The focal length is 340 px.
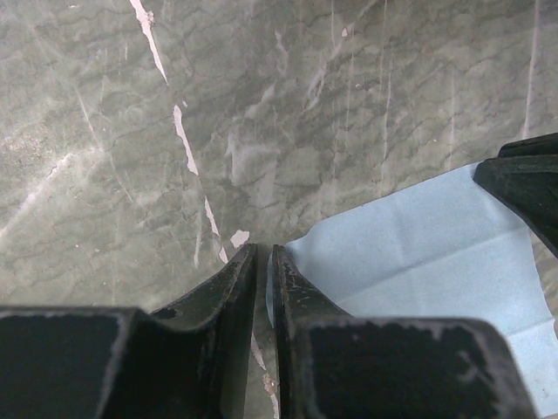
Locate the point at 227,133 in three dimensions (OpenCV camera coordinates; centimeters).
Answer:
(-2.2, -3.5, 15.1)

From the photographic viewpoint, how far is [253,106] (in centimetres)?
15.2

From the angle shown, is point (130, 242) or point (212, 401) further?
point (130, 242)

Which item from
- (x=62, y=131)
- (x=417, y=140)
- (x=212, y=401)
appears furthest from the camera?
(x=417, y=140)

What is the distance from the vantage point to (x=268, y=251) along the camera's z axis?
0.155 meters

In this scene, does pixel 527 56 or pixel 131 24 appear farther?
pixel 527 56

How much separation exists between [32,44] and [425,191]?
0.183 metres

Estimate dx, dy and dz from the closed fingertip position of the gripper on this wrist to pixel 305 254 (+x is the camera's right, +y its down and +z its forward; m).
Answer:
(0.011, 0.001, 0.008)

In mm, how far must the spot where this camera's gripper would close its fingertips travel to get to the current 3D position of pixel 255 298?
23

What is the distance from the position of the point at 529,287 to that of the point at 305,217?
0.124 meters

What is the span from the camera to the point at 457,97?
165 millimetres

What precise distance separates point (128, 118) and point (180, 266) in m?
0.068

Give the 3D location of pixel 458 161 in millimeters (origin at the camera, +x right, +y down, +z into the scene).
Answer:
(88, -25, 167)

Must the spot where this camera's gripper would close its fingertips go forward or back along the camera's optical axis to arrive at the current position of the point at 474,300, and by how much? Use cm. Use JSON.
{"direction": "forward", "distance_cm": 2.1}

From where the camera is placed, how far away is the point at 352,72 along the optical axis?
6.21 inches

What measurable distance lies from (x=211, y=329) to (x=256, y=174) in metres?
0.099

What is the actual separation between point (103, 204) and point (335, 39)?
0.127 m

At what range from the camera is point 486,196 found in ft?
0.554

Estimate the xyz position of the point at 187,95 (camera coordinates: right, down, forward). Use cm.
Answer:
(-3.9, -5.0, 14.8)

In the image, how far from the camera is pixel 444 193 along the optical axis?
0.544 feet

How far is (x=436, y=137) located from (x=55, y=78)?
0.172 metres

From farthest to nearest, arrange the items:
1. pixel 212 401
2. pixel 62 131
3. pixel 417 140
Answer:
pixel 417 140 → pixel 62 131 → pixel 212 401

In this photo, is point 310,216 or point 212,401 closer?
point 212,401

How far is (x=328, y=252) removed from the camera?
159 millimetres

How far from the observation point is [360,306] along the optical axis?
0.530ft

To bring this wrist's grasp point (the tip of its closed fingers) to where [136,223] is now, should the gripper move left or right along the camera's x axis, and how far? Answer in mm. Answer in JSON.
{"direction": "left", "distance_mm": 62}

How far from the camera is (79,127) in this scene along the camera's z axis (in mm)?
142
